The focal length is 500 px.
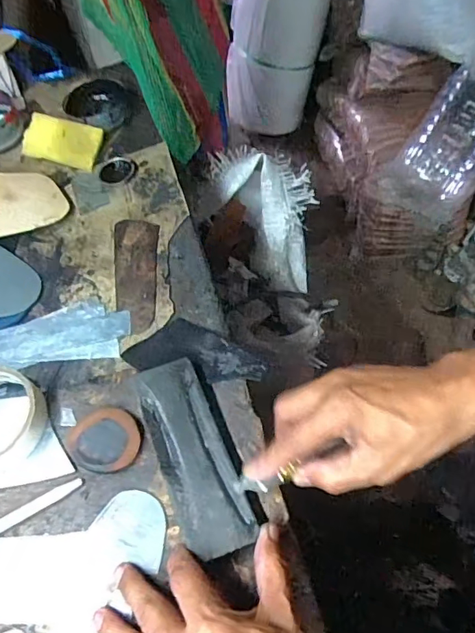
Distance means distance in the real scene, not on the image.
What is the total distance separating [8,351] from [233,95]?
4.981 feet

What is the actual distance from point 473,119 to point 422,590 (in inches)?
43.43

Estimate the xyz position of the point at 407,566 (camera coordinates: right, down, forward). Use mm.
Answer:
(366, 537, 1063)

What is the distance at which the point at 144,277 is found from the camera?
19.35 inches

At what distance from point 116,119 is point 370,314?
1.04 m

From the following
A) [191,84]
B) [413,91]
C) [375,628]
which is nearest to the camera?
[191,84]

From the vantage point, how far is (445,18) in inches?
47.91

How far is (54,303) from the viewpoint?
1.608 ft

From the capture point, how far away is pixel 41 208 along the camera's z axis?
1.745ft

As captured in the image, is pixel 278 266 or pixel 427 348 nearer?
pixel 278 266

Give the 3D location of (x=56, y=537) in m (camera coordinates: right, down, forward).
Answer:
(-0.132, 0.162, 0.361)

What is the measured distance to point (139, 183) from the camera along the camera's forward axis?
55.6 cm

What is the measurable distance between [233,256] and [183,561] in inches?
22.56

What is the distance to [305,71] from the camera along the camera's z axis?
164.4 centimetres

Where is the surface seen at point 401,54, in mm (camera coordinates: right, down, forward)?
(449, -717, 1354)

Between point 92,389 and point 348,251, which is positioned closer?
point 92,389

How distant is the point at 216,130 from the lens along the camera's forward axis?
0.70 meters

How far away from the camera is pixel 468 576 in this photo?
3.461 feet

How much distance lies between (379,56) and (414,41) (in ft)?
0.37

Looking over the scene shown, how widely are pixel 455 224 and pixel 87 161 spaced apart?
1.13 meters

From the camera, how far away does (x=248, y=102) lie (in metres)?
1.75

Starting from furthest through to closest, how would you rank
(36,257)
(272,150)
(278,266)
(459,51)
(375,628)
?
(272,150) > (459,51) > (375,628) > (278,266) > (36,257)
